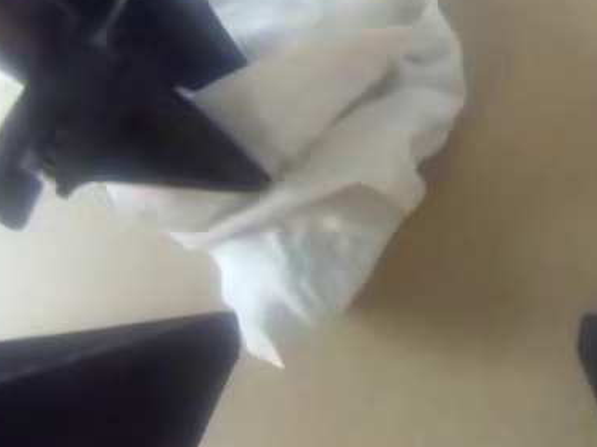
Q: Please report the distance between the lens and the t-shirt located at (317,128).
[a] 15 centimeters
[b] 23 centimeters
A: b
Q: depth from camera for the spot at pixel (185,228)
[a] 25 centimeters
[b] 14 centimeters
A: a
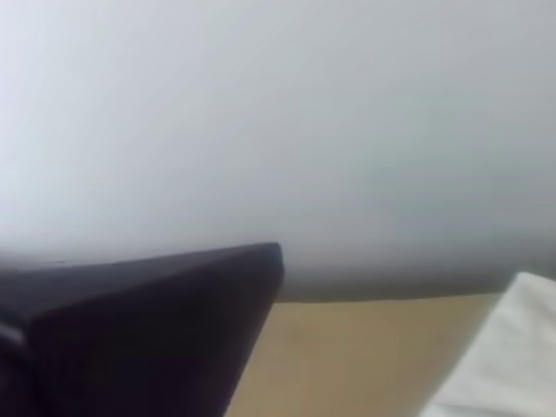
Q: Please report the distance between the lens and the spot at pixel (290,9).
[a] 26 centimeters
[b] 103 centimeters
[c] 65 centimeters
[d] 41 centimeters
A: d
Q: depth from camera for the spot at pixel (410,129)
[a] 46 centimeters
[b] 24 centimeters
A: a
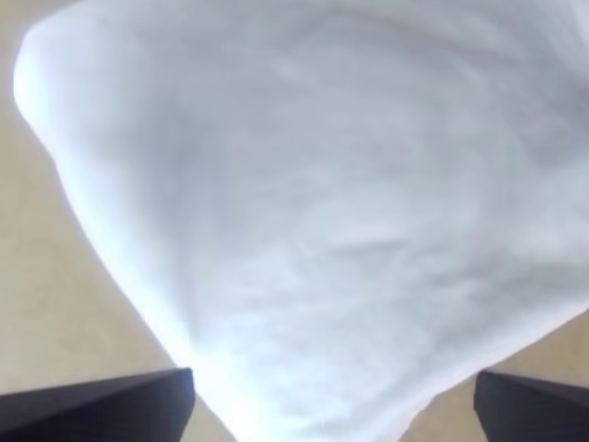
Q: Please report the distance between the lens and the spot at pixel (193,253).
[a] 99 centimeters
[b] 51 centimeters
[c] 13 centimeters
[d] 26 centimeters
A: c
Q: depth from camera for the spot at pixel (305,412)
[a] 6 centimeters
[b] 45 centimeters
[c] 12 centimeters
[d] 23 centimeters
A: c
